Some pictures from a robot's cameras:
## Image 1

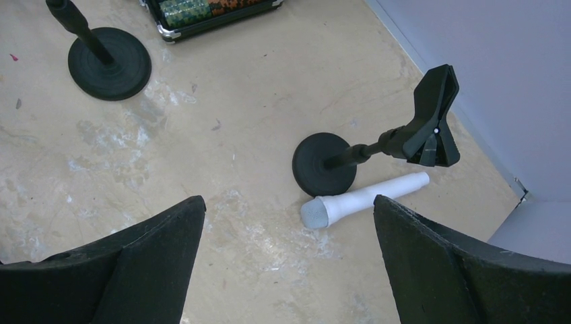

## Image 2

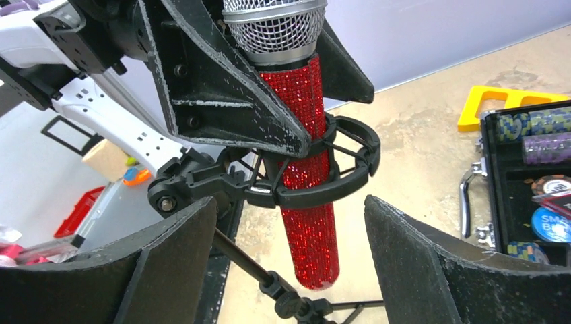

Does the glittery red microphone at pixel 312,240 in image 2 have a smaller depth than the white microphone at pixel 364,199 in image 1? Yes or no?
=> yes
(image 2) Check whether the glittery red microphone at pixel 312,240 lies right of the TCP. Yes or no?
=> yes
